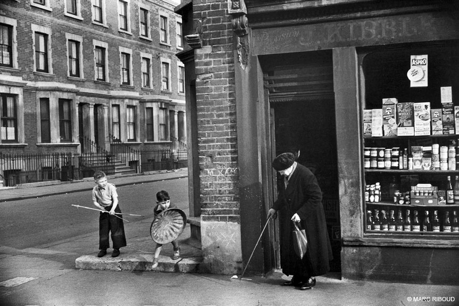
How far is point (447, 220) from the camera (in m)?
6.008
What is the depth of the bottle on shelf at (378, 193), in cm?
632.0
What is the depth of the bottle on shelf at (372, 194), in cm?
630.9
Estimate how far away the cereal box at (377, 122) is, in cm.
625.0
